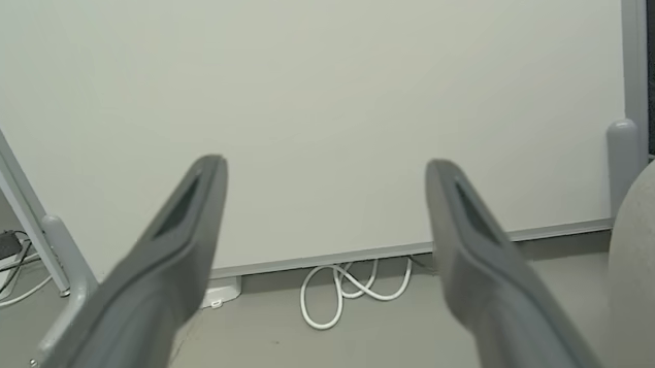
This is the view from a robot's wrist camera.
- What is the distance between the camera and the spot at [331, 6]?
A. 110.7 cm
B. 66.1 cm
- B. 66.1 cm
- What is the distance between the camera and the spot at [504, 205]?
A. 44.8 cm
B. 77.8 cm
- B. 77.8 cm
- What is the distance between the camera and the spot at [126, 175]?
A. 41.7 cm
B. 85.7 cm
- B. 85.7 cm
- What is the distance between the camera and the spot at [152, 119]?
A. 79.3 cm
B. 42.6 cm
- A. 79.3 cm
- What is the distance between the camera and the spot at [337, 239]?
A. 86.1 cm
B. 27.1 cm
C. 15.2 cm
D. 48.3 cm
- A. 86.1 cm
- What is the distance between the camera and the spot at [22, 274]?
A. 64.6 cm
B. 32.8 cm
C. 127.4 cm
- C. 127.4 cm
